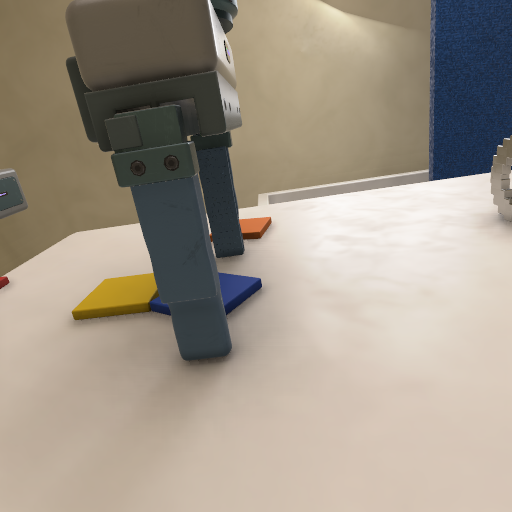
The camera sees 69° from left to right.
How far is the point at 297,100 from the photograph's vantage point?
8.463 ft

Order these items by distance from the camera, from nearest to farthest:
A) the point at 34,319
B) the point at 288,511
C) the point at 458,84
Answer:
the point at 288,511
the point at 34,319
the point at 458,84

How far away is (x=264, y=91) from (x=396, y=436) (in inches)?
107.53

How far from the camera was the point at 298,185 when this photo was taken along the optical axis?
278.4 cm

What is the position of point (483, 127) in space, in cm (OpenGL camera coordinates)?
(92.0, 52.0, -149.9)

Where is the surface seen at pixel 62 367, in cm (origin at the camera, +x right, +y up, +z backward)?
(-8.4, -4.9, -16.2)

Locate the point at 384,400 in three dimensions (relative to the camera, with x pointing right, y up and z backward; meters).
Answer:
(0.040, -0.045, -0.116)

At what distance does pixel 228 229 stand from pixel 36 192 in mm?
3096

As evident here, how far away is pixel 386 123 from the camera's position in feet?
8.607

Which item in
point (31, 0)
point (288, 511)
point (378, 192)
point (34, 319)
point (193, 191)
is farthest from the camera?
point (31, 0)

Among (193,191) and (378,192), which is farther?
(378,192)

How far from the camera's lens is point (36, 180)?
2.798 metres

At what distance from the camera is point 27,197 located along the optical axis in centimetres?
284.4

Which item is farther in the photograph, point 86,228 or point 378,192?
point 86,228

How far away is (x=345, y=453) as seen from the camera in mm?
101

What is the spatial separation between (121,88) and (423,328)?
0.471 ft

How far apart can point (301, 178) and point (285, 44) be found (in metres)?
0.892

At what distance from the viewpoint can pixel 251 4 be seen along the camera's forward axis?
238.6 centimetres

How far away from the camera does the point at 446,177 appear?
1.570 meters

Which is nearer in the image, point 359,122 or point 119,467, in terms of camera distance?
point 119,467

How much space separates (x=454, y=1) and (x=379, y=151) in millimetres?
1361

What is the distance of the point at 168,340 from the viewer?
170 millimetres

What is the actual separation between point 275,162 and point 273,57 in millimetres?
688
